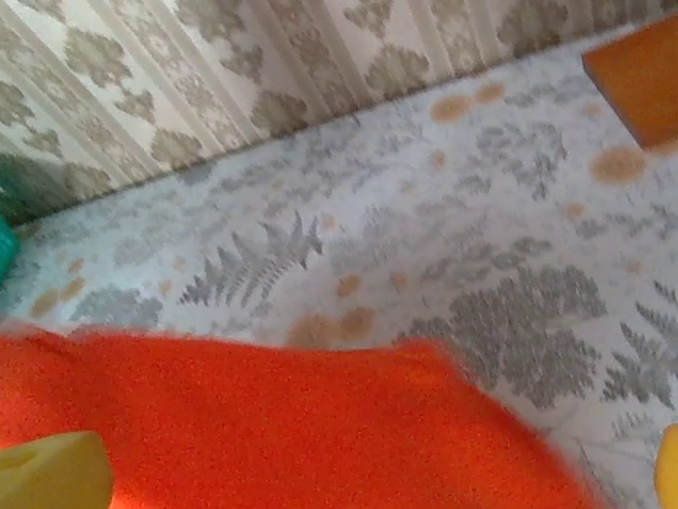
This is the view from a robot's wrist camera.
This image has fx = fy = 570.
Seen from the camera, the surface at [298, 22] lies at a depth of 0.550 m.
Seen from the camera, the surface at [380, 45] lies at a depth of 0.563 m.
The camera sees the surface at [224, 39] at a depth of 0.571 m.
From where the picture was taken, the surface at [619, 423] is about 0.326 m away.
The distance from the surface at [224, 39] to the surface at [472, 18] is 0.246 m.
